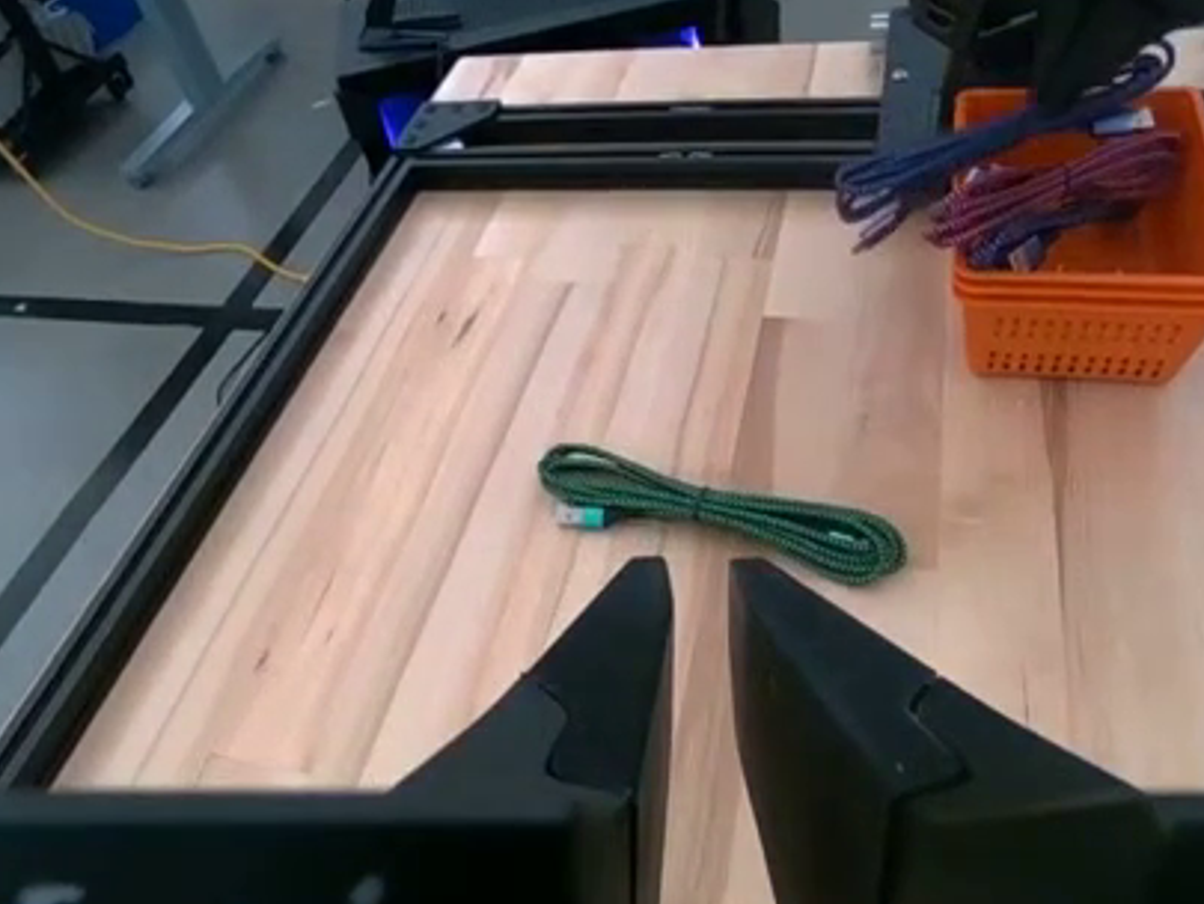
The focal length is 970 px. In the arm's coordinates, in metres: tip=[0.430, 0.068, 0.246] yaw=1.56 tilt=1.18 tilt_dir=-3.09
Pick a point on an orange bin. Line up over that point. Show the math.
Orange bin: at (1101, 316)
Going straight down, the gripper lands: below the picture
Error right in the picture ≈ 0.168 m
Error up in the picture ≈ 0.267 m
Picture right, in the arm's axes = (cos(yaw), sin(yaw)) = (cos(1.56), sin(1.56)) = (0.011, 1.000)
Picture up, in the arm's axes = (-sin(yaw), cos(yaw)) = (-1.000, 0.011)
Move = error right · picture right + error up · picture up = 0.168 · (0.011, 1.000) + 0.267 · (-1.000, 0.011) = (-0.265, 0.171) m
New position = tip + move = (0.430, 0.068) + (-0.265, 0.171) = (0.165, 0.239) m
Distance to move = √((-0.265)² + 0.171²) = 0.315 m
Lined up to begin with (within 0.02 m)? 0.315 ≥ 0.02, so no
